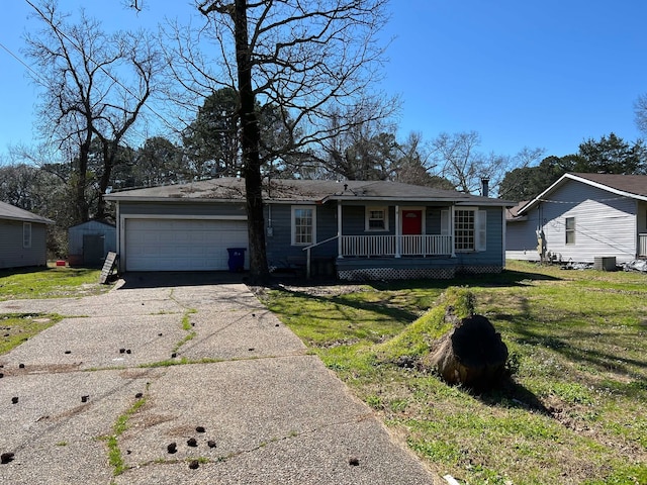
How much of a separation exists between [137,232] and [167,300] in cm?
665

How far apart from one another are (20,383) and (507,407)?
4697mm

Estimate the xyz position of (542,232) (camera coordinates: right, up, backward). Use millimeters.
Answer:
(11700, 513, -22766)

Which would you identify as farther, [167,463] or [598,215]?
[598,215]

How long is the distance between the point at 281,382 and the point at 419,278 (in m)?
11.0

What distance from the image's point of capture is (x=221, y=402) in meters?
3.76

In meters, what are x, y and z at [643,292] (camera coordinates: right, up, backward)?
(8.19, -1.28, -10.90)

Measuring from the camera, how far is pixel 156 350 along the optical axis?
557cm

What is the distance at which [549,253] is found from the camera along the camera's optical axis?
22.0 m

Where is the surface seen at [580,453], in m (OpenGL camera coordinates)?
(1.73, -1.41, -2.86)

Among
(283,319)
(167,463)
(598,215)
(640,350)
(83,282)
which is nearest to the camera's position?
(167,463)

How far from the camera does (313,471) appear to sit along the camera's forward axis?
264cm

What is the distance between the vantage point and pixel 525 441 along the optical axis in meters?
3.01

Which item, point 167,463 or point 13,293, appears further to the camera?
point 13,293

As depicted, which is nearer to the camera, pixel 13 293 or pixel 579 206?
pixel 13 293

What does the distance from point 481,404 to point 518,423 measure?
43 cm

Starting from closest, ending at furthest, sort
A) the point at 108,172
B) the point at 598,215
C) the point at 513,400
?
the point at 513,400 < the point at 598,215 < the point at 108,172

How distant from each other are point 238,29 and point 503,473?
1228 centimetres

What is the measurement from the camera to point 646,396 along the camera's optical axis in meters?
3.96

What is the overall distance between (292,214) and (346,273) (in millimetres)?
3368

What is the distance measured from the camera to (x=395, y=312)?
334 inches

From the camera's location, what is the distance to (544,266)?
69.2ft

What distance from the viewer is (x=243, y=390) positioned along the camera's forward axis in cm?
406
